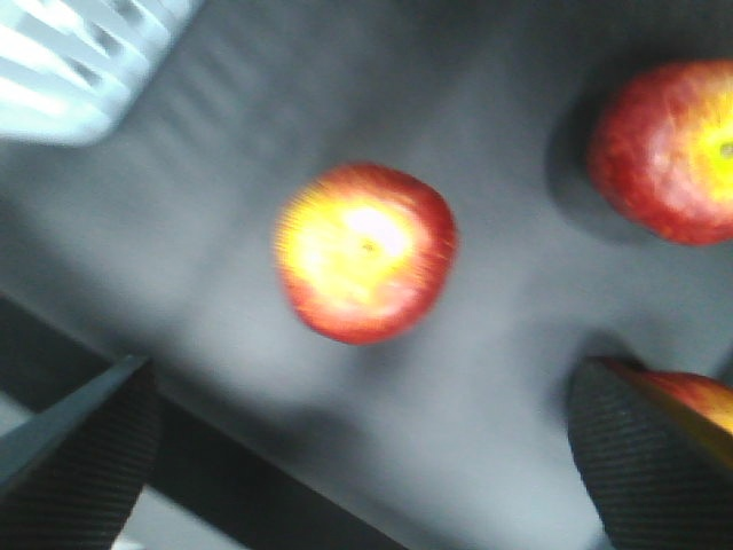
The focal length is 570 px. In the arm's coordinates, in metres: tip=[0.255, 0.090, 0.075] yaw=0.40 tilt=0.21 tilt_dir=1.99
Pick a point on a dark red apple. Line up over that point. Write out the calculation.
Dark red apple: pixel (368, 237)
Going straight down, the gripper lands at: (364, 294)
Error right in the picture ~ 0.001 m
Error up in the picture ~ 0.021 m
Picture right, in the arm's axes = (cos(yaw), sin(yaw)) = (cos(0.40), sin(0.40)) = (0.921, 0.389)
Picture up, in the arm's axes = (-sin(yaw), cos(yaw)) = (-0.389, 0.921)
Move = error right * picture right + error up * picture up = 0.001 * (0.921, 0.389) + 0.021 * (-0.389, 0.921) = (-0.007, 0.020) m
New position = tip + move = (0.255, 0.090) + (-0.007, 0.020) = (0.248, 0.110) m
Distance to move = sqrt((-0.007)**2 + 0.020**2) = 0.021 m
Already lined up (within 0.02 m)? 0.021 >= 0.02, so no
